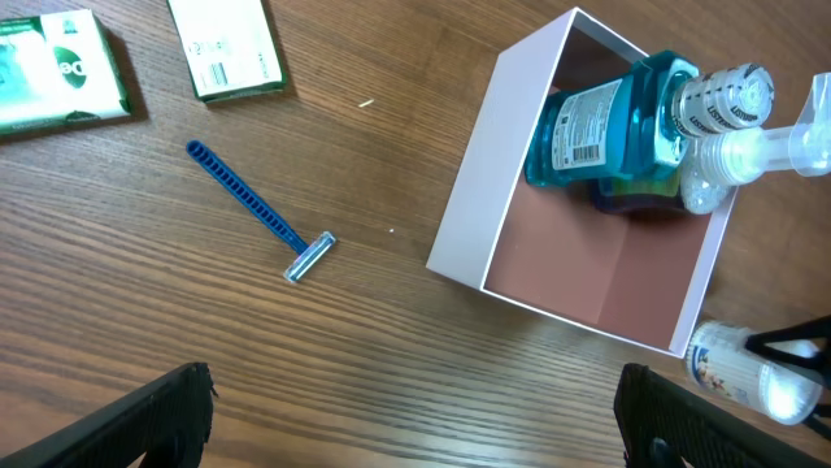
Going 30 cm along the direction the fingers point: short of the blue razor @ [309, 252] still?
[A] Yes
[B] No
-> [B]
In order to align with the blue razor @ [309, 252], should the arm translate left or right?
[A] right
[B] left
-> [B]
